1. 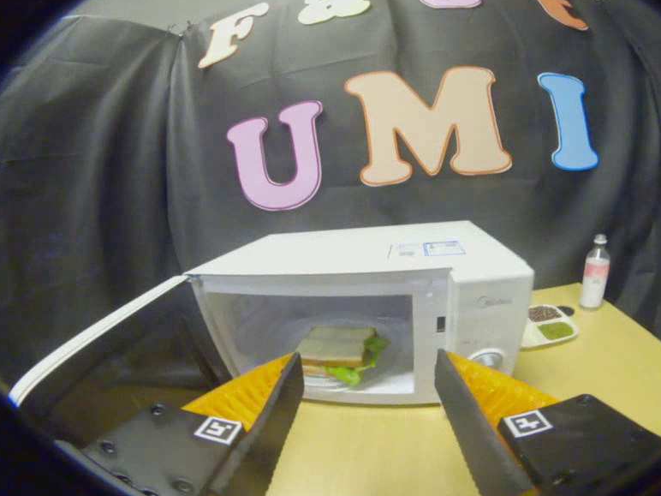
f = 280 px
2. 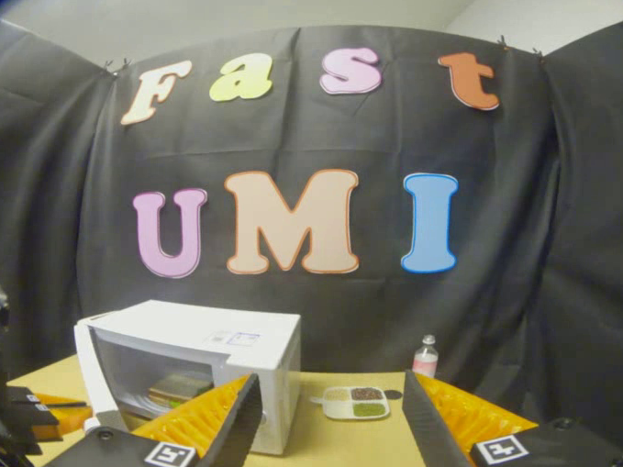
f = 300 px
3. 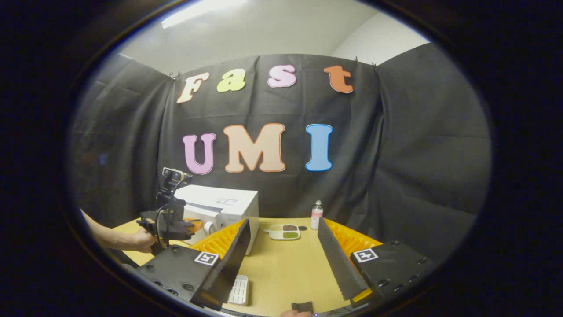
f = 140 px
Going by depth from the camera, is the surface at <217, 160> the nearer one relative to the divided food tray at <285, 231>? No
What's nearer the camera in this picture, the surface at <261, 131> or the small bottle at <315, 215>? small bottle at <315, 215>
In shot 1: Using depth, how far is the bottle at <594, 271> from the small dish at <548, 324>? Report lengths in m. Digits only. 0.171
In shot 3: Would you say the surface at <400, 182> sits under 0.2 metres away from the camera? No
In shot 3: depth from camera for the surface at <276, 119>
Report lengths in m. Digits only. 0.785
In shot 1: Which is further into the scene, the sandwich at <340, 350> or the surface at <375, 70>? surface at <375, 70>
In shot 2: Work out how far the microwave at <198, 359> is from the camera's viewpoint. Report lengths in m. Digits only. 0.416
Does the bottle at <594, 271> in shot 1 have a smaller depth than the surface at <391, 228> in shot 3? Yes
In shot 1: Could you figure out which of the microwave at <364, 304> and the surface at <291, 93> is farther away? surface at <291, 93>
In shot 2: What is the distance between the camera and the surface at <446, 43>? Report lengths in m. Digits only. 0.742
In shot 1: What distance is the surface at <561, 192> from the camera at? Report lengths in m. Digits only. 0.478
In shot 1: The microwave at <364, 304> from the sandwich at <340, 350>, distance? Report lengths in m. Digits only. 0.150
